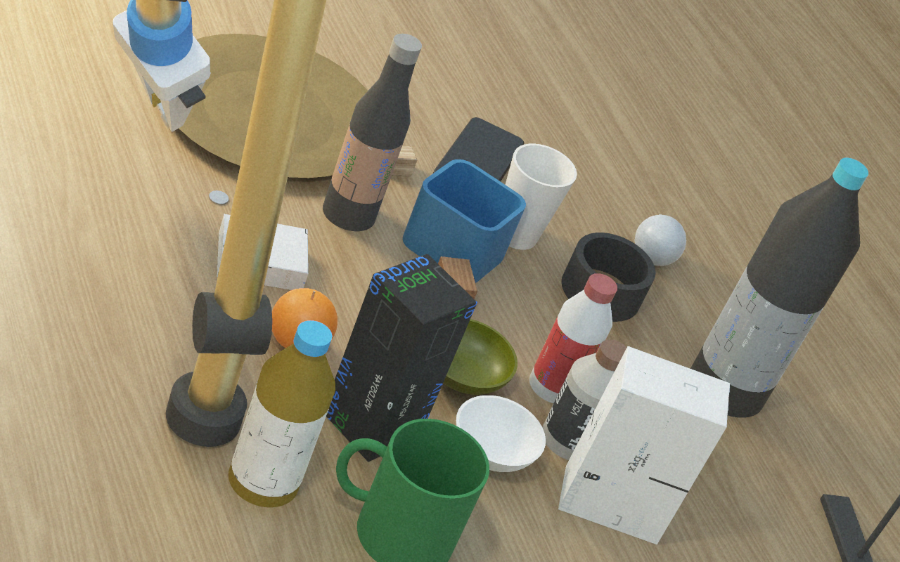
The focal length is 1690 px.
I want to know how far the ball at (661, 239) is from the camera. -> Around 191 cm.
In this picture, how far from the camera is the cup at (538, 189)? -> Around 183 cm.
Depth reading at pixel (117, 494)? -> Around 147 cm.
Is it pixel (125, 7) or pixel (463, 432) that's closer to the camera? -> Pixel (463, 432).
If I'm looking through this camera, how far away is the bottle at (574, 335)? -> Around 167 cm.
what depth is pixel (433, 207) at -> Around 180 cm.
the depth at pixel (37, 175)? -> Around 175 cm.
